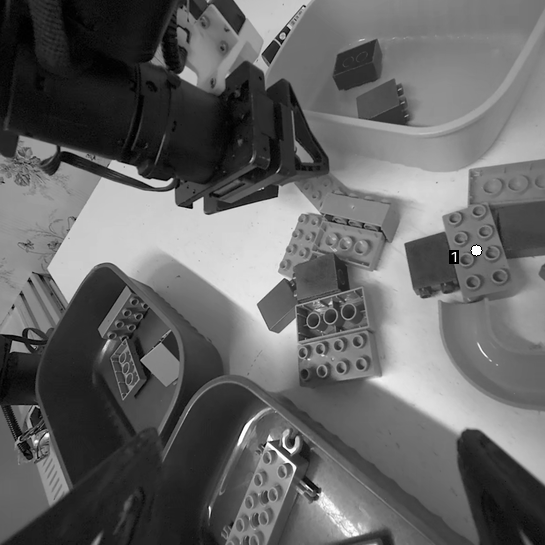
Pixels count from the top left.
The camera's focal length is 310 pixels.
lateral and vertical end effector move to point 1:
0.122 m to the right / 0.001 m up
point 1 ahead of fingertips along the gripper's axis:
0.136 m
